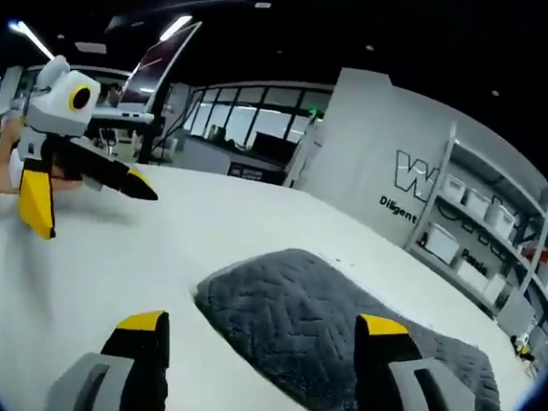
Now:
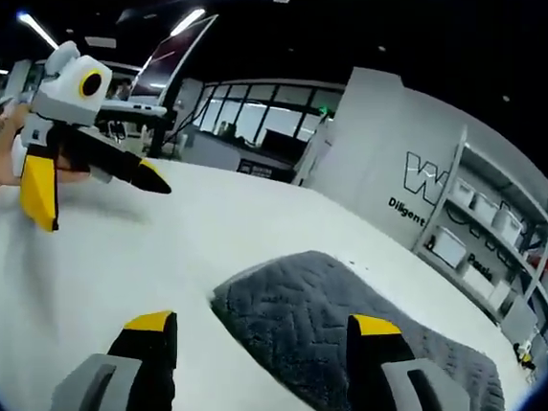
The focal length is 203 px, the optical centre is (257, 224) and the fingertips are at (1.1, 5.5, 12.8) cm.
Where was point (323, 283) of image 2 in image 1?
[303, 278]
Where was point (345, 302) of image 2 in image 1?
[326, 296]
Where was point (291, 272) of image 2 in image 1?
[270, 268]
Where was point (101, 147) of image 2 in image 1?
[91, 157]
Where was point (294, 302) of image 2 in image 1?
[272, 296]
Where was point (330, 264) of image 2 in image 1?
[310, 261]
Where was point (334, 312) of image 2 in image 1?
[313, 306]
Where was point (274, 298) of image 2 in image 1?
[252, 291]
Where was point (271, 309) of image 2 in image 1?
[249, 303]
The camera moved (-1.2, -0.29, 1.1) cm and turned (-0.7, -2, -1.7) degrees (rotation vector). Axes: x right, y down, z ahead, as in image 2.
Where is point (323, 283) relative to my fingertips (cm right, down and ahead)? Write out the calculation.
In image 1: (303, 278)
Lens distortion: too large to triangulate
Estimated depth ≈ 17.4 cm
Right of the camera ≈ 6.0 cm
Down from the camera ≈ 5.3 cm
From the fingertips = (right, down, depth) − fingertips = (6.0, 5.3, 17.4) − (1.1, 5.5, 12.8) = (4.9, -0.2, 4.6) cm
Between the fingers? no
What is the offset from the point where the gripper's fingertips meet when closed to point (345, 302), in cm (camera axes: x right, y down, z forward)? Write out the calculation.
In image 1: (326, 296)
Lens distortion: too large to triangulate
Estimated depth ≈ 16.4 cm
Right of the camera ≈ 8.0 cm
Down from the camera ≈ 7.1 cm
From the fingertips = (right, down, depth) − fingertips = (8.0, 7.1, 16.4) − (1.1, 5.5, 12.8) = (6.9, 1.6, 3.6) cm
Between the fingers? no
